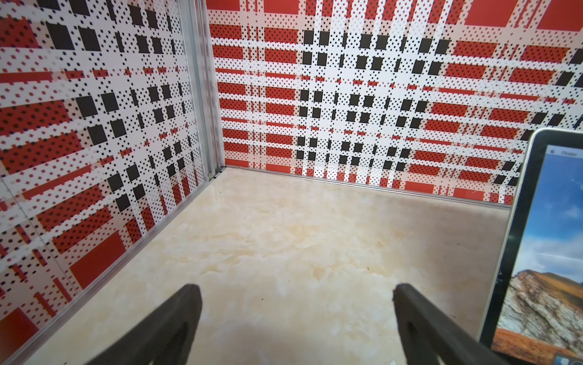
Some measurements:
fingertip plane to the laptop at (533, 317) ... 4.6 centimeters
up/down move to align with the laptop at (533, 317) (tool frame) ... down: 9.4 centimeters
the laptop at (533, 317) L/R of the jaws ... right
